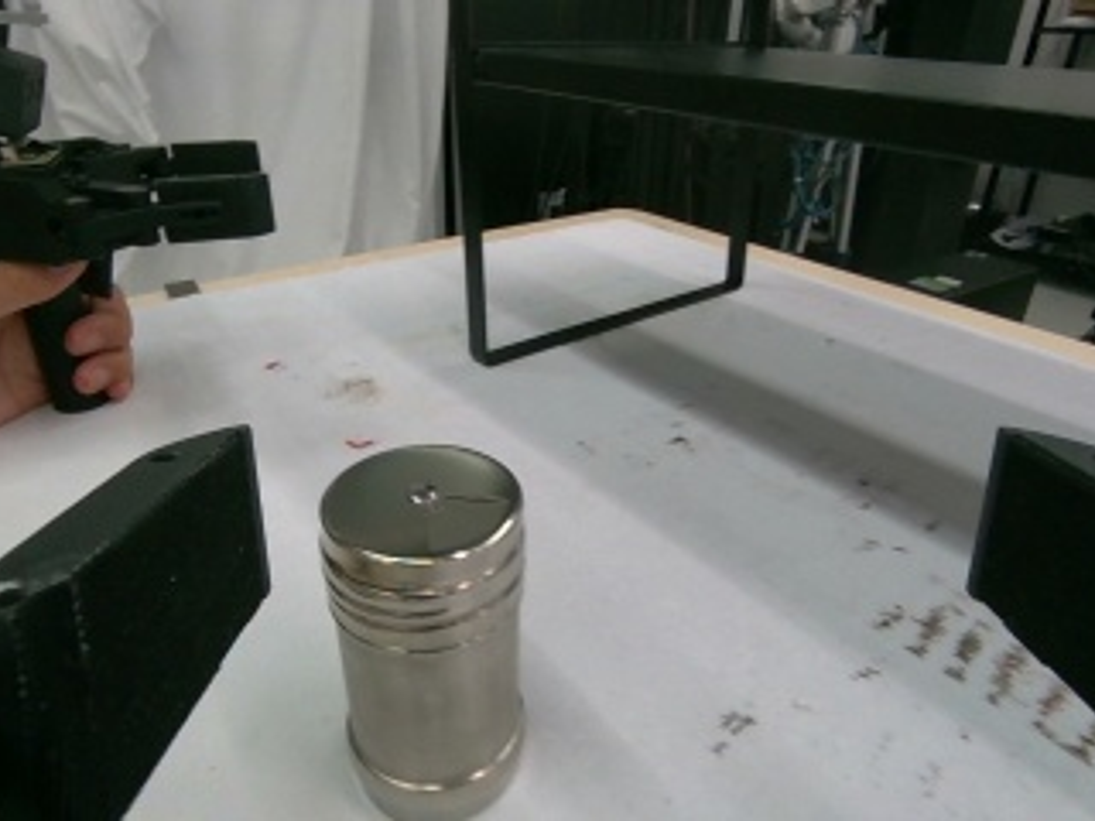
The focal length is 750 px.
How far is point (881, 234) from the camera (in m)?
2.309
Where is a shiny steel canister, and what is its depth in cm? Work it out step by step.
Location: (422, 504)
Endpoints: (340, 632), (518, 632)
Apparent size = 518 - 340 = 178 px
Real size ~ 3.6 cm
Depth = focal length * real size / apparent size = 750 * 3.6 / 178 = 15.2 cm
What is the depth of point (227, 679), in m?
0.207
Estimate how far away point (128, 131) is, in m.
1.408
